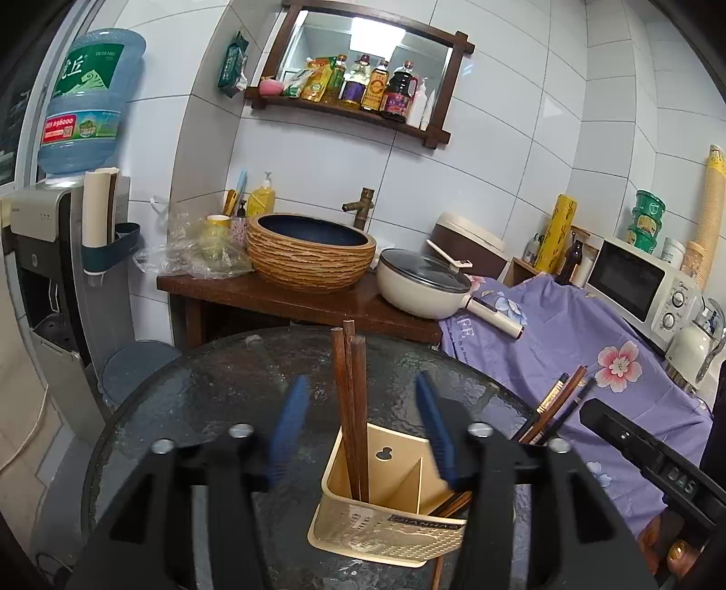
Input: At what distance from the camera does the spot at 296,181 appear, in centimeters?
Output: About 95.1 centimeters.
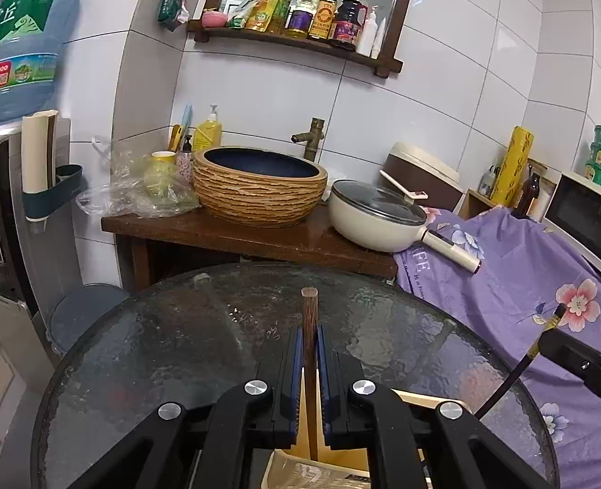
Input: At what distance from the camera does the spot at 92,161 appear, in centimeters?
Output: About 57.6 centimeters.
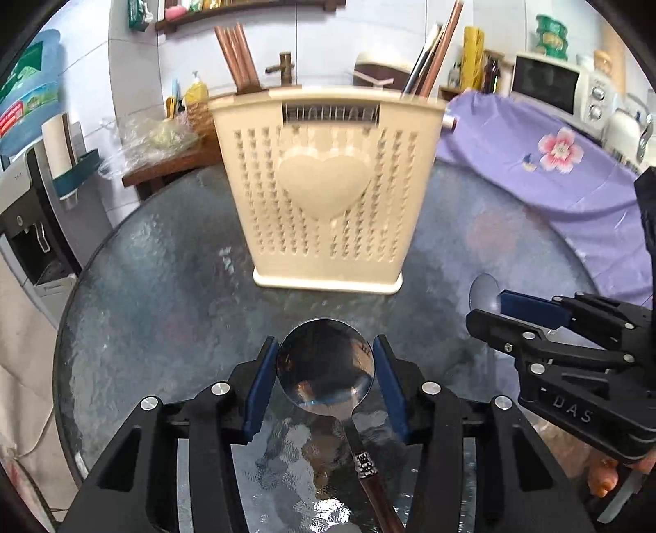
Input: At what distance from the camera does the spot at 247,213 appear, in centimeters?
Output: About 17.0 centimeters.
